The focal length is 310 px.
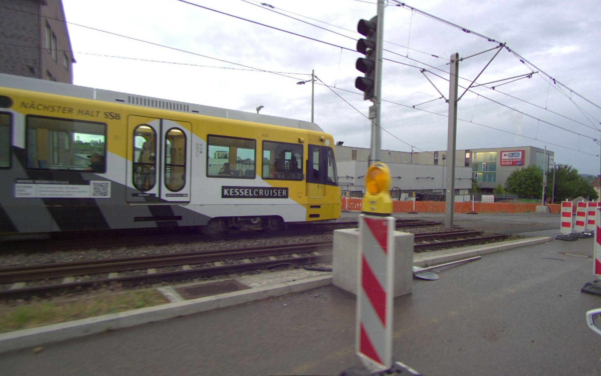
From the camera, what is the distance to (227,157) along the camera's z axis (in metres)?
11.4

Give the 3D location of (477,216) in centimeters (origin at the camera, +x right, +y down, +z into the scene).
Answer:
(1013, 145, 1784)

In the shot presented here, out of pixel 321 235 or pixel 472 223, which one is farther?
pixel 472 223

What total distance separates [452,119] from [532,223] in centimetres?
645

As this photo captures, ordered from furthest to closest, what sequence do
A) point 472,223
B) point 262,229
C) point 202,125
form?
1. point 472,223
2. point 262,229
3. point 202,125

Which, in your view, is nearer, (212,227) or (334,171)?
(212,227)

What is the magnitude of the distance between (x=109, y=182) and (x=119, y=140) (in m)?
1.03

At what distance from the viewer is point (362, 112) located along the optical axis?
14.9 feet

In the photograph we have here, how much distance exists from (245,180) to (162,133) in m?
2.54

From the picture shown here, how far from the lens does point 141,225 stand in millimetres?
9709

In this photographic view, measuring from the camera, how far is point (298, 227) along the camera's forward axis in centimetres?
1091

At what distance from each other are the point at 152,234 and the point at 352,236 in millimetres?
6391

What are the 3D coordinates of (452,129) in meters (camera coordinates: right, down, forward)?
(6.76, -2.62, 13.95)

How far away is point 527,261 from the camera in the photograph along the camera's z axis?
652 centimetres

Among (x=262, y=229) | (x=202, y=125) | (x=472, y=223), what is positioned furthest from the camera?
(x=472, y=223)

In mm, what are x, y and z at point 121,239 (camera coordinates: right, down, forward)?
(-4729, 1225, 8062)

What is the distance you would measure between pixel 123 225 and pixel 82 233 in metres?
1.45

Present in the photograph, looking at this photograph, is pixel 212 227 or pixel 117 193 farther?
pixel 212 227

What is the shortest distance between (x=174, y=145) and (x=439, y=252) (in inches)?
337

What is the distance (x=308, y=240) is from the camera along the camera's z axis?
8.29 m

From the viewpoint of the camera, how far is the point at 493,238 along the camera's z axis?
9.93 metres

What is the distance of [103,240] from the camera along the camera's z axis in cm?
779

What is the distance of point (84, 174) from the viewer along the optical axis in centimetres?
718
